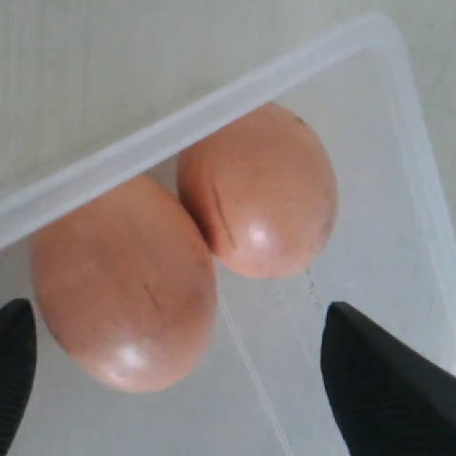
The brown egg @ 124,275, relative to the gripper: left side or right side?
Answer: Should be left.
